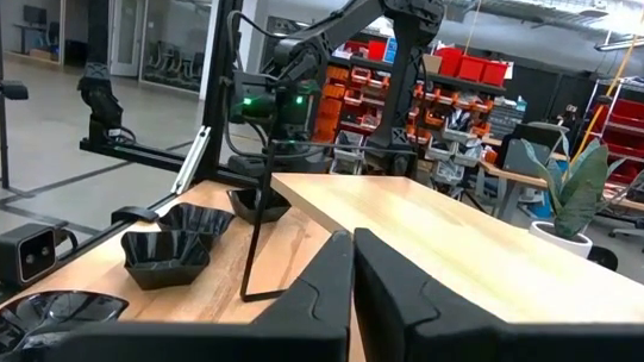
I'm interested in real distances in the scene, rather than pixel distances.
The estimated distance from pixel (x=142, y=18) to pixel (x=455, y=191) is 4.0 meters.
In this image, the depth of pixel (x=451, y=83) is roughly 2.2 meters.
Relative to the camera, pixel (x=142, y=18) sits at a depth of 4.4 meters.
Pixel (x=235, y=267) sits 0.5 meters from the camera.
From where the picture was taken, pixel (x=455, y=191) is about 2.4 meters away.
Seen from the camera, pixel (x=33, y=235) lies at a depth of 0.4 meters.
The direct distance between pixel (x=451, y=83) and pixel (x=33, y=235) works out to 2.2 meters.
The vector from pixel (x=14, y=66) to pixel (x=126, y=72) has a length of 1.3 meters.
